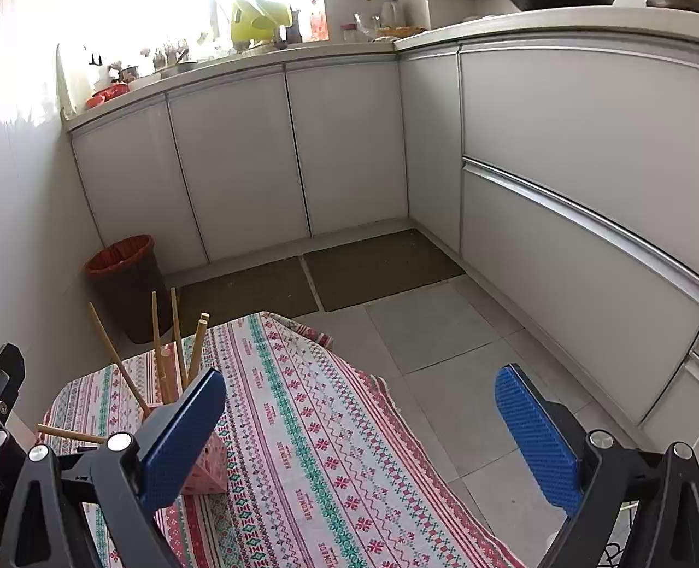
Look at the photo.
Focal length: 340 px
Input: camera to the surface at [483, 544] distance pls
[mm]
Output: The depth is 237 mm.
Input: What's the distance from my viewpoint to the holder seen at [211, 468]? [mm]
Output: The depth is 302 mm.
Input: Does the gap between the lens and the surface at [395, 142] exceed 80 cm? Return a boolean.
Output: True
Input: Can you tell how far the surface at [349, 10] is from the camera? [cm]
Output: 123.1 cm, roughly.
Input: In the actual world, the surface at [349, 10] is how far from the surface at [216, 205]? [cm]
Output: Around 115.1 cm, point to point.
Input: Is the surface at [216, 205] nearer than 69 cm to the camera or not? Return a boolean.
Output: False
